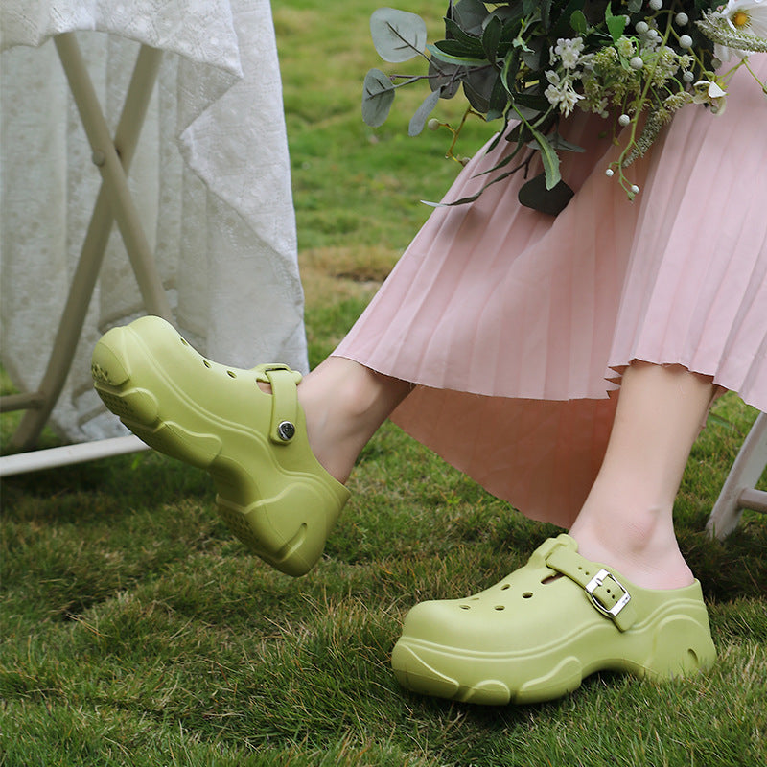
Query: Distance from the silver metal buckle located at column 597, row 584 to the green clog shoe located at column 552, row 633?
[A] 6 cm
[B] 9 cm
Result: A
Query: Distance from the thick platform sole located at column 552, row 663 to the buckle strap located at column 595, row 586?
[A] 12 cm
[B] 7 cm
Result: B
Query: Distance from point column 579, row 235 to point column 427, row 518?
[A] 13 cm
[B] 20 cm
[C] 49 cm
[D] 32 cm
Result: C
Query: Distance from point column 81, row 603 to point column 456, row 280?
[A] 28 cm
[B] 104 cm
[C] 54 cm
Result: C
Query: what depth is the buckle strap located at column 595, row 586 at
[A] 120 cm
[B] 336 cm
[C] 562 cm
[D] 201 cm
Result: A
